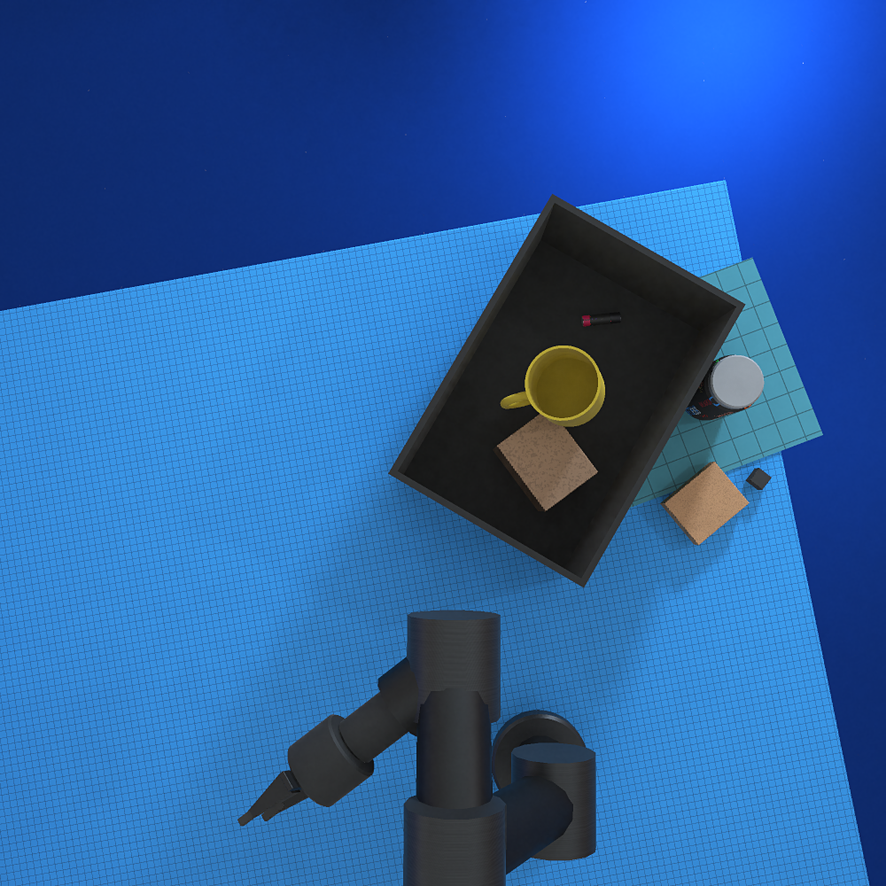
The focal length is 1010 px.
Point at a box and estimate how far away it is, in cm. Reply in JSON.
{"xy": [704, 503], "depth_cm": 130.8}
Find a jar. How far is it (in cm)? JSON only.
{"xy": [726, 388], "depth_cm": 119.1}
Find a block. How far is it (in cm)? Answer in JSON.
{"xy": [758, 478], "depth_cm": 131.8}
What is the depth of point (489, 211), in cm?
198.4
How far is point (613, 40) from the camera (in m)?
2.00
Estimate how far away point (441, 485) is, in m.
1.33
